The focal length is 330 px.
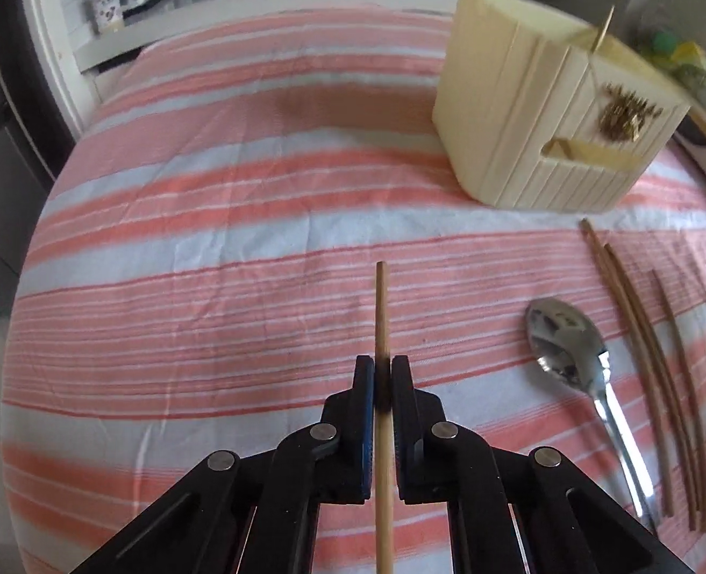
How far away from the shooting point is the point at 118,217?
0.630 feet

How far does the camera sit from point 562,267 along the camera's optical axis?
185mm

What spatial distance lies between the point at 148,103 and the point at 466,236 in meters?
0.34

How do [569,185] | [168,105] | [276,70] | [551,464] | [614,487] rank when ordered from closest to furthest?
[551,464], [614,487], [569,185], [168,105], [276,70]

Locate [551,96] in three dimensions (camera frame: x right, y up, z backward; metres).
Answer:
(0.099, 0.098, -0.127)

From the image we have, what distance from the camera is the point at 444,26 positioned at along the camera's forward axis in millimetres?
395

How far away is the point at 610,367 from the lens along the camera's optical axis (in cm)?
15.3

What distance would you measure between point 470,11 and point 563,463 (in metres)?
0.23

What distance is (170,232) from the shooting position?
0.19 m

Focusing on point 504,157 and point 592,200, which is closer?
point 504,157

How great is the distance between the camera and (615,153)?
15.4cm

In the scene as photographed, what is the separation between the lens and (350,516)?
122mm

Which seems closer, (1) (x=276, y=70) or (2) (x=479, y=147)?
(2) (x=479, y=147)

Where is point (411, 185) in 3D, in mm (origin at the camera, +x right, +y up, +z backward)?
(38, 67, -211)

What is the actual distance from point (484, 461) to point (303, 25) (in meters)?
0.53

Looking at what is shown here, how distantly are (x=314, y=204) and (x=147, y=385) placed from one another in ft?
0.47

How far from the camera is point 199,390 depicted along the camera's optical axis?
0.15 meters

